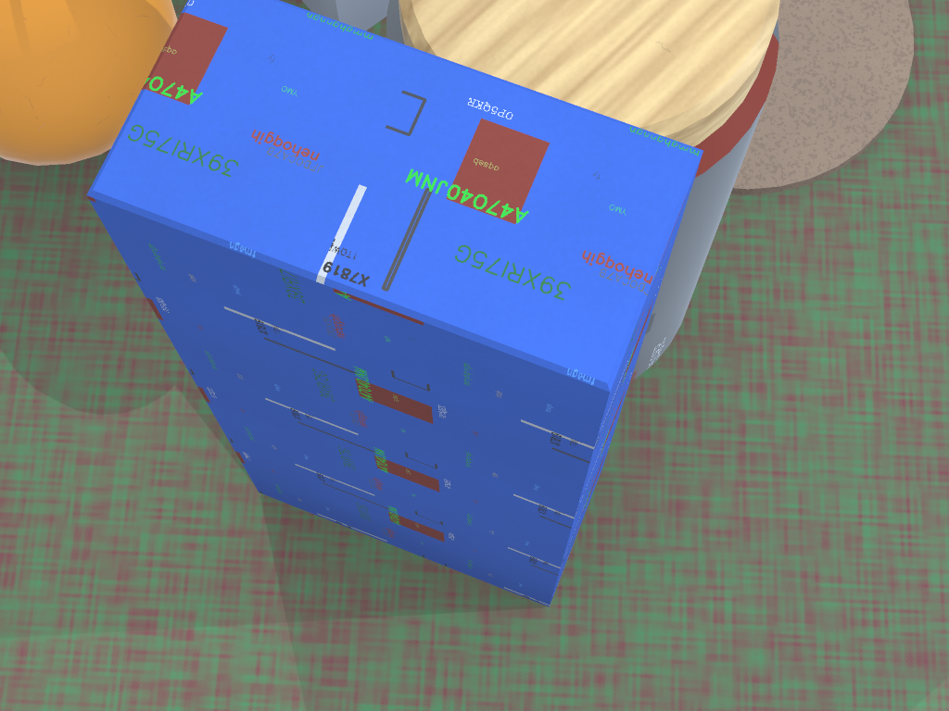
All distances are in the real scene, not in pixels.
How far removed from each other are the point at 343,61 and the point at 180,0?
0.763 ft

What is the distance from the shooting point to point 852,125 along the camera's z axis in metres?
0.426

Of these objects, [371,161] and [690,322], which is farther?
[690,322]

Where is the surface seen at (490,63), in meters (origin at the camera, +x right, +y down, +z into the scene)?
(0.003, -0.050, 0.267)

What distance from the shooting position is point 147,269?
24.5 centimetres

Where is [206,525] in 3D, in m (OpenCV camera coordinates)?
(-0.068, 0.043, 0.395)

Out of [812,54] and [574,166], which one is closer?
[574,166]

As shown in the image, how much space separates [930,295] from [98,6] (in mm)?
227

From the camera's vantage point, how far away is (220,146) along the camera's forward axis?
22.3 centimetres

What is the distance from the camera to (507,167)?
8.73 inches

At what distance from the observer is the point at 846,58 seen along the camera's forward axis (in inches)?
17.01

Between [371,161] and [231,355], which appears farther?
[231,355]

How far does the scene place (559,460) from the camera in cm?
25.5

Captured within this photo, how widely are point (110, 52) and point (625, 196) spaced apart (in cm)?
20.1

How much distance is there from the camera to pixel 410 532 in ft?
1.204

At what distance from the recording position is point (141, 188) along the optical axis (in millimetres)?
221

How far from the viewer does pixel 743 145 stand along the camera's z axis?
292mm

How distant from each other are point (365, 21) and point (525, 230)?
0.233 metres

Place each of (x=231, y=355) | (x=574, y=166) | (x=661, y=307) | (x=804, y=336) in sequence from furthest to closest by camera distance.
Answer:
1. (x=804, y=336)
2. (x=661, y=307)
3. (x=231, y=355)
4. (x=574, y=166)

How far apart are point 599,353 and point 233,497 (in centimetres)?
20.4

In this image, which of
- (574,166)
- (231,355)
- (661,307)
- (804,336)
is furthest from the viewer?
(804,336)

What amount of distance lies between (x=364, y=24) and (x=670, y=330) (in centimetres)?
12.8

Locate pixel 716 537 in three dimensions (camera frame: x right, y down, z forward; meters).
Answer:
(0.062, 0.046, 0.394)
